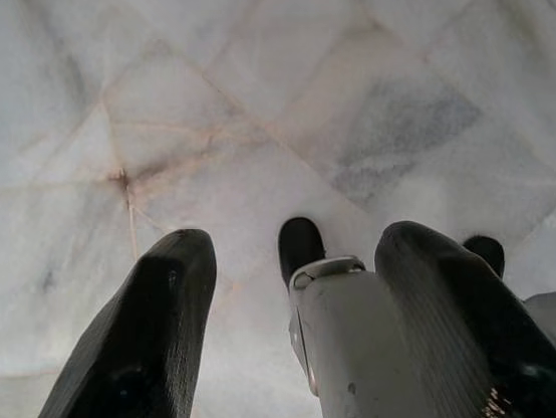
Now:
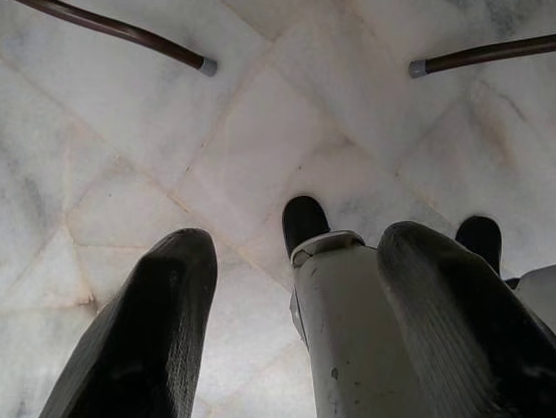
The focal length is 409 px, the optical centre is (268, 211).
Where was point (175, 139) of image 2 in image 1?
[211, 22]
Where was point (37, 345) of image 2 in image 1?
[68, 217]
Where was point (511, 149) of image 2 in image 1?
[541, 36]
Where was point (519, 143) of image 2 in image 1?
[550, 30]
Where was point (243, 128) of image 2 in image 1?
[276, 12]
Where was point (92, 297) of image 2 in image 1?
[123, 172]
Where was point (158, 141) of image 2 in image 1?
[195, 24]
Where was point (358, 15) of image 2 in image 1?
out of view
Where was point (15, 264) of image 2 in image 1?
[53, 139]
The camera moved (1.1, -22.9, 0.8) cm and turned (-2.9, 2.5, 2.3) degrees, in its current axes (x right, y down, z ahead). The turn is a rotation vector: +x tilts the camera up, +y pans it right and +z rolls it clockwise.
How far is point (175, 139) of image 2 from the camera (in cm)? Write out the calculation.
Match in image 1: (211, 22)
Lens distortion: small
With the camera's turn undone = (211, 22) rotated by (2.9, -2.5, -2.3) degrees = (183, -2)
Shift in y = -2 − 139 = -141 px
Pixels from centre = -2 − 211 = -213 px
Depth = (focal length × move down − pixels from centre × move ahead) ÷ shift = (409 × (-22.9) − (-213) × 0.8) ÷ (-141) = (-9366.1 − (-170.4)) ÷ (-141) = -9195.7 ÷ (-141) = 65.2 cm
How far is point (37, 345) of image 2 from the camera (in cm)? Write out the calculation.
Match in image 1: (68, 217)
Lens distortion: small
With the camera's turn undone = (68, 217) rotated by (2.9, -2.5, -2.3) degrees = (45, 205)
Shift in y = 205 − 345 = -140 px
Pixels from centre = 205 − 211 = -6 px
Depth = (focal length × move down − pixels from centre × move ahead) ÷ shift = (409 × (-22.9) − (-6) × 0.8) ÷ (-140) = (-9366.1 − (-4.8)) ÷ (-140) = -9361.3 ÷ (-140) = 66.9 cm
